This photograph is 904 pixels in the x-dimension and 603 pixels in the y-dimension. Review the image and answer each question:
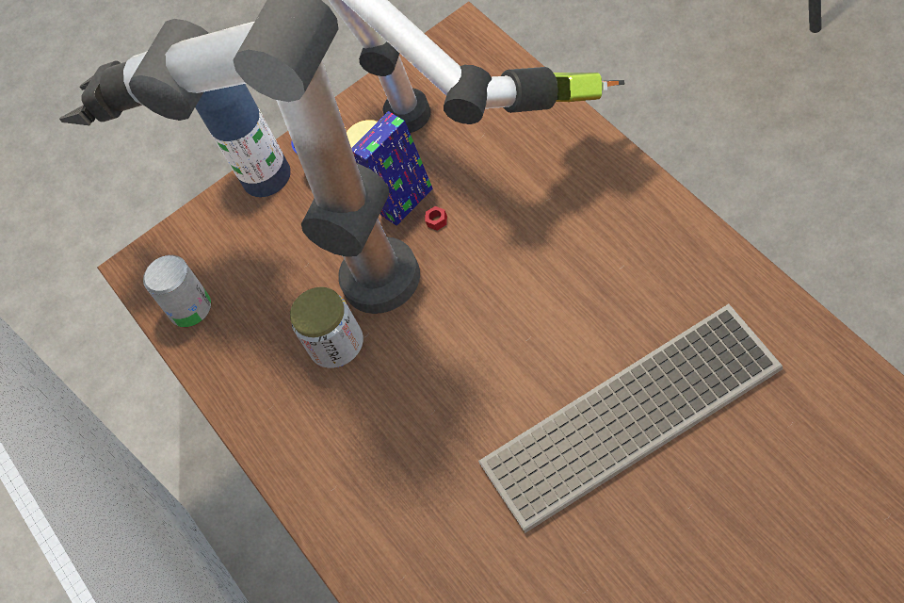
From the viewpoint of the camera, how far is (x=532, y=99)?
6.875 ft

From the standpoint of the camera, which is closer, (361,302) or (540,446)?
(540,446)

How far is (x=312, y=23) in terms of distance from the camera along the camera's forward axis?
68.69 inches

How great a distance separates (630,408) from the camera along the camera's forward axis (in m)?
2.016

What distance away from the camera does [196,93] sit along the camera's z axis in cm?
198.3

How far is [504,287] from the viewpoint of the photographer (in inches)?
86.47

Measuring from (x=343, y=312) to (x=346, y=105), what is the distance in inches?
19.88

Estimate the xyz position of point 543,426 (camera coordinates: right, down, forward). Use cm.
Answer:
(13.2, 17.9, 203.4)

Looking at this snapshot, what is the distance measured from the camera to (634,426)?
2000 mm

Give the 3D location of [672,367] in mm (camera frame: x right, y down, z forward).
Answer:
(318, 95, 2035)

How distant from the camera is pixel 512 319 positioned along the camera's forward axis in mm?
2162

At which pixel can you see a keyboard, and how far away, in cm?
(628, 416), 201.0 cm

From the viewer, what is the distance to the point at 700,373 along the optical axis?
6.626ft

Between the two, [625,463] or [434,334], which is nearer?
[625,463]

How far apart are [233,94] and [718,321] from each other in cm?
82.7

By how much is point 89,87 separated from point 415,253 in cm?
56.5

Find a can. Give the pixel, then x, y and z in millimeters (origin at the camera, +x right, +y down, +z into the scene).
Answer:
[177, 290], at (-430, -17, 2217)

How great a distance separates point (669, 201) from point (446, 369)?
1.439ft

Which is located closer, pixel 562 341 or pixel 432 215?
pixel 562 341
